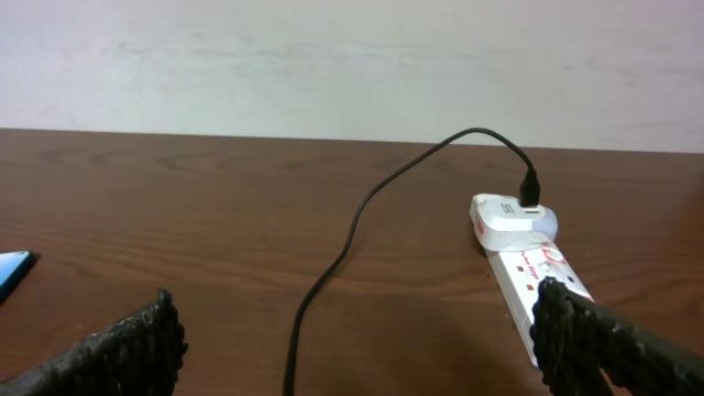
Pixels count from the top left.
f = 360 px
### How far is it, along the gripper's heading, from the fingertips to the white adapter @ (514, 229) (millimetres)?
about 207 mm

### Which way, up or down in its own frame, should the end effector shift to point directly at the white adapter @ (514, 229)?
down

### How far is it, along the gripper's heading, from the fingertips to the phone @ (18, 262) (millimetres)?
about 206 mm

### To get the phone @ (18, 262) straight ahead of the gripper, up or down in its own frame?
down

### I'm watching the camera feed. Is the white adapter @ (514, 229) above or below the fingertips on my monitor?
above

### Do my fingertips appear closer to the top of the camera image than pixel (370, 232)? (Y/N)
N

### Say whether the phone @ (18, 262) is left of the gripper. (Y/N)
Y

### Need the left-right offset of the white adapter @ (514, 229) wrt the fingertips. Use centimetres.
14.7 cm to the right

